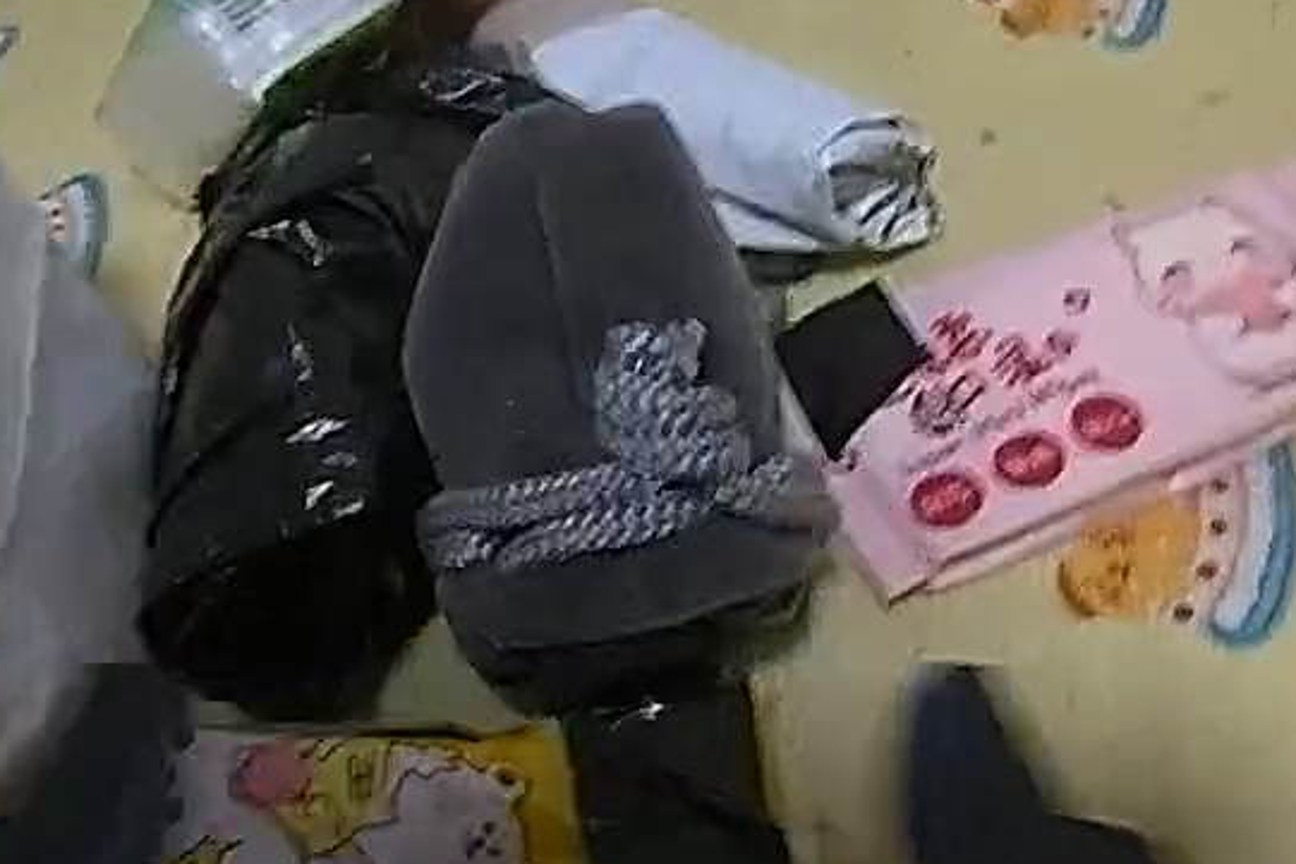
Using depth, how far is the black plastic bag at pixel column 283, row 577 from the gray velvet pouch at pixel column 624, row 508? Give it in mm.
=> 42 mm
